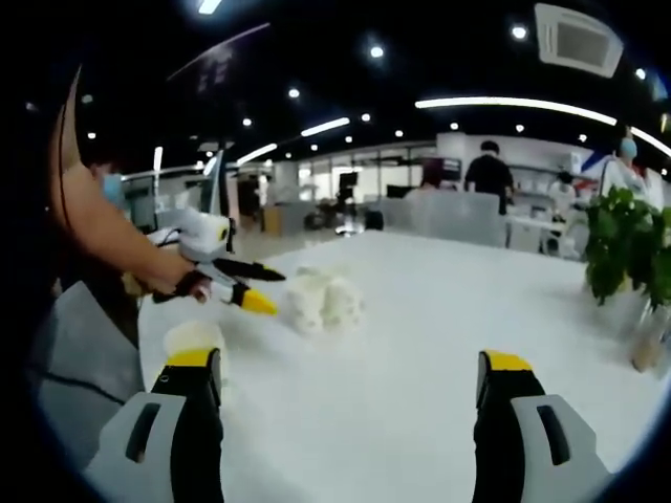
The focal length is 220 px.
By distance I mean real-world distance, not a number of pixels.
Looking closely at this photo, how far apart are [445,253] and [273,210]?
493.3 cm

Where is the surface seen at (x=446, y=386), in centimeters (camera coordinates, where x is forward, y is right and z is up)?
(22.1, 12.4, -16.4)

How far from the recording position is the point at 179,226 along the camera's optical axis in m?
0.254

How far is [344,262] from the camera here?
0.726m

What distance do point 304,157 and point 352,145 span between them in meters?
1.279

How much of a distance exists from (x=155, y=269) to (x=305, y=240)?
4435 millimetres

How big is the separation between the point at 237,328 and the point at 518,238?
2828 mm

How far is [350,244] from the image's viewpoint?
97.6cm

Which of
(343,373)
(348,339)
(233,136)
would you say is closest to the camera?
(343,373)

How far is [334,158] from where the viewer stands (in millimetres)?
5292

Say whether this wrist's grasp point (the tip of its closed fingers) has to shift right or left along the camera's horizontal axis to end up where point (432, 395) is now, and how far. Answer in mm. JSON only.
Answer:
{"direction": "right", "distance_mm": 90}

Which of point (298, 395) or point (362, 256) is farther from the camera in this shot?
point (362, 256)

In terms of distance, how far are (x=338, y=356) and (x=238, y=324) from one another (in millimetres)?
204

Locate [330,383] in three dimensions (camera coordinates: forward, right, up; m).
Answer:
(0.245, -0.020, -0.161)

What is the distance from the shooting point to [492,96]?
6.878 ft

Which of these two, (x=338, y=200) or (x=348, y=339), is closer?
(x=348, y=339)

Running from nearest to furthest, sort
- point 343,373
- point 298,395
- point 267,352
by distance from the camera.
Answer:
point 298,395, point 343,373, point 267,352

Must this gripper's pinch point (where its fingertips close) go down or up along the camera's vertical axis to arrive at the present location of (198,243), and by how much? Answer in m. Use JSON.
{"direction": "up", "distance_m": 0.071}

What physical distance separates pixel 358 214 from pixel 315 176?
1.455 metres

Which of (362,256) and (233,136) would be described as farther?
(233,136)

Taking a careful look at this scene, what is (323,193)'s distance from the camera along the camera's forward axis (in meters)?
5.420

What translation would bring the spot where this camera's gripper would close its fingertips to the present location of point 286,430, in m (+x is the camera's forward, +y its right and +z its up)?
(0.043, -0.074, -0.127)

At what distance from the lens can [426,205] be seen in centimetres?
112.6

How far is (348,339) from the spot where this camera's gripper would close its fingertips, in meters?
0.223

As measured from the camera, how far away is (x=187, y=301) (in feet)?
1.439

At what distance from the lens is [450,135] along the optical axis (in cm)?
418.5

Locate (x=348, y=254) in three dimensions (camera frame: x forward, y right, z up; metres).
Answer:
(0.827, 0.007, 0.001)
